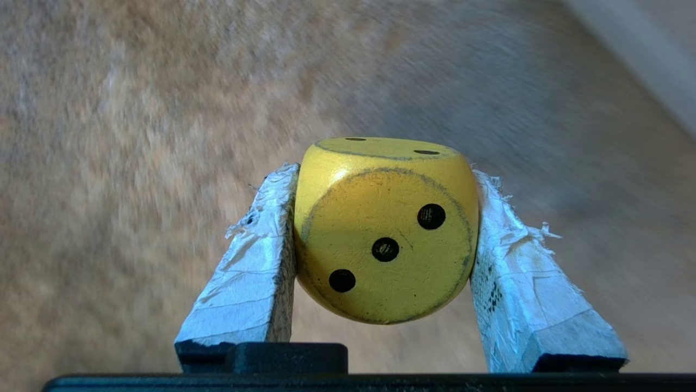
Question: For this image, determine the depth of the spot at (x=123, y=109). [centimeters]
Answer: 23.2 centimeters

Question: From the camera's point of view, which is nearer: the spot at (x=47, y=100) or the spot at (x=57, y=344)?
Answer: The spot at (x=47, y=100)

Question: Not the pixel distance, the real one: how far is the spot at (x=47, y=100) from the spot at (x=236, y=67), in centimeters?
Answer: 15.2 centimeters

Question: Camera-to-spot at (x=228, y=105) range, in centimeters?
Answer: 21.4 centimeters

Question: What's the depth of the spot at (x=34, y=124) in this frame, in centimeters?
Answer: 25.4 centimeters

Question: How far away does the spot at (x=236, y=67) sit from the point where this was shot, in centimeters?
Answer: 20.2 centimeters

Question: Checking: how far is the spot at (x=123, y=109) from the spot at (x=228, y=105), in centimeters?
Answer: 7.9 centimeters

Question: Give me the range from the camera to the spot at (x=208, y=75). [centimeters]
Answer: 20.9 centimeters

